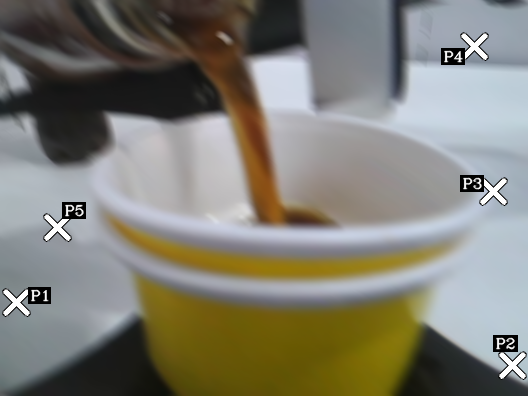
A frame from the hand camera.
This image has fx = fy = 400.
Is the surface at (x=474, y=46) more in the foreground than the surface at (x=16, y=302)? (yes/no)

No

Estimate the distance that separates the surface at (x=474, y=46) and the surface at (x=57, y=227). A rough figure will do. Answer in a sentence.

That's roughly 59 centimeters.

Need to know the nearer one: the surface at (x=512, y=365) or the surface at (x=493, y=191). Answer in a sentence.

I'd say the surface at (x=512, y=365).

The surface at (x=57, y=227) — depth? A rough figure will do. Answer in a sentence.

I'd estimate 27 centimeters.

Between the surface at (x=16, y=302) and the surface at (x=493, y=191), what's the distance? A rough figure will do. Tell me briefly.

Around 30 centimeters.

